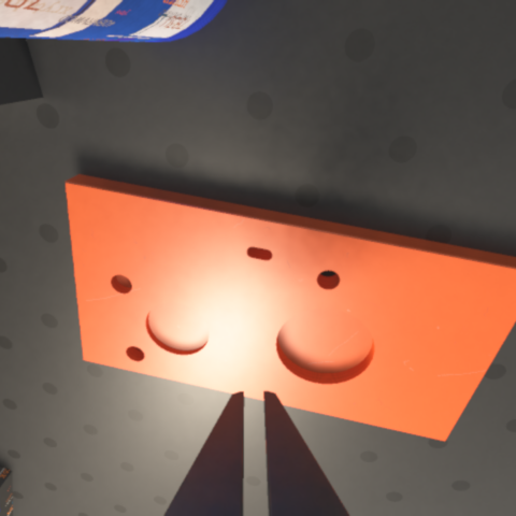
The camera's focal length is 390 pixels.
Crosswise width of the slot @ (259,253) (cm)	0.5
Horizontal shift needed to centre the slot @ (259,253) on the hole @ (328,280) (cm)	3.0
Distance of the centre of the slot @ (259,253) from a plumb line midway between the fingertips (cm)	3.7
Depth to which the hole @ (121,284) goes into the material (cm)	0.5
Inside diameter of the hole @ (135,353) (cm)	1.0
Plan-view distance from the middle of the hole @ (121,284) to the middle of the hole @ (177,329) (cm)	3.3
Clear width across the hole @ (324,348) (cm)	4.3
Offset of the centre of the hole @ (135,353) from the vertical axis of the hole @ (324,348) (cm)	9.3
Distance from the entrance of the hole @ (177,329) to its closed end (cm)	0.4
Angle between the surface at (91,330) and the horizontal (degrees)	0
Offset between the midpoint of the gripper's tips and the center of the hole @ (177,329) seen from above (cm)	4.3
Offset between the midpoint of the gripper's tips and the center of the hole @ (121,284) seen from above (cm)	6.8
